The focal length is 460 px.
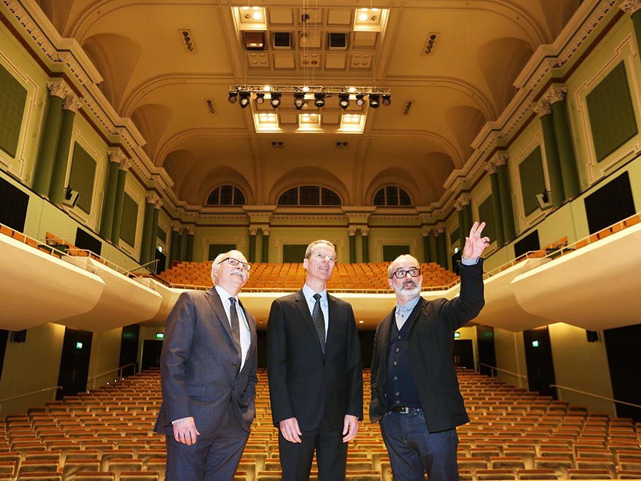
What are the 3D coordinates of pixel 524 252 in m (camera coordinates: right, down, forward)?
(5.64, 0.32, 12.72)

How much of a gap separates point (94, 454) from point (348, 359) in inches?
145

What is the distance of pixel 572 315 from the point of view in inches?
314

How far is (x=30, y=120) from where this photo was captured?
992 cm

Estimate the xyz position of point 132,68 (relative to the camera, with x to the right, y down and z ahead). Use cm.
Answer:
(-550, -503, 1321)

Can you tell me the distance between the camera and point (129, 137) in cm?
1411

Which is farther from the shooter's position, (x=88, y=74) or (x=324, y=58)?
(x=324, y=58)

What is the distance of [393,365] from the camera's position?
7.83ft

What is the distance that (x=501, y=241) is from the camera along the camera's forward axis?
45.9ft

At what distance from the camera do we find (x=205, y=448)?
222 cm

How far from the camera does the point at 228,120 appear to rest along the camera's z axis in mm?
16722

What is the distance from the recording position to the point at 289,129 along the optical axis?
53.8 feet

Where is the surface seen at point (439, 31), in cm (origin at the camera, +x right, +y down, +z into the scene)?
(324, -571, 1254)

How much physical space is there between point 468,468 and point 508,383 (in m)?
9.49

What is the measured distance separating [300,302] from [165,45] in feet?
41.6

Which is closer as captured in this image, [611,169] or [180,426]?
[180,426]

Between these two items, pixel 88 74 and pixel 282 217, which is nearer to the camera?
pixel 88 74

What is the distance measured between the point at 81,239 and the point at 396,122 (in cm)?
1125

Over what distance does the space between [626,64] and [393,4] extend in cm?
549

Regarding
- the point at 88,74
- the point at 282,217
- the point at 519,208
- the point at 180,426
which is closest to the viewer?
the point at 180,426

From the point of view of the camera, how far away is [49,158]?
1026cm

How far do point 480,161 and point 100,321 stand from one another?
493 inches

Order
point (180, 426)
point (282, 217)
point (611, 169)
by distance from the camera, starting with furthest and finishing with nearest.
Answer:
point (282, 217) → point (611, 169) → point (180, 426)
